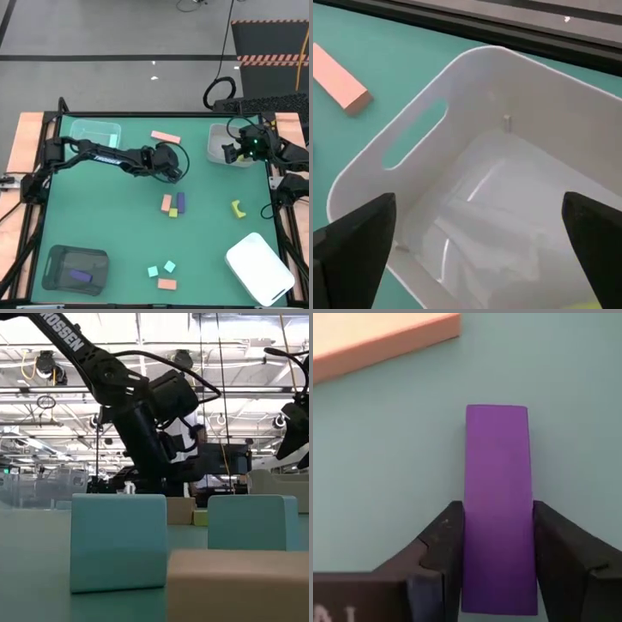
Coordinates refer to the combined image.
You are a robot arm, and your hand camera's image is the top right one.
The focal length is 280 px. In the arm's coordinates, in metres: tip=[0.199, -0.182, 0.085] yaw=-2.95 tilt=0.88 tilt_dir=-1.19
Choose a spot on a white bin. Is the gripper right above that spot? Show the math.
White bin: at (432, 163)
Going straight down, the gripper lands at: (498, 248)
Offset right in the picture ≈ -0.041 m
Offset up in the picture ≈ 0.058 m
Picture right, in the arm's axes = (cos(yaw), sin(yaw)) = (cos(-2.95), sin(-2.95)) = (-0.982, -0.190)
Picture up, in the arm's axes = (-sin(yaw), cos(yaw)) = (0.190, -0.982)
Move = offset right × picture right + offset up × picture up = -0.041 × (-0.982, -0.190) + 0.058 × (0.190, -0.982) = (0.051, -0.049) m
New position = tip + move = (0.199, -0.182) + (0.051, -0.049) = (0.250, -0.231) m
Distance to move = √(0.051² + (-0.049)²) = 0.071 m
Lined up (within 0.02 m)? 0.071 ≥ 0.02, so no
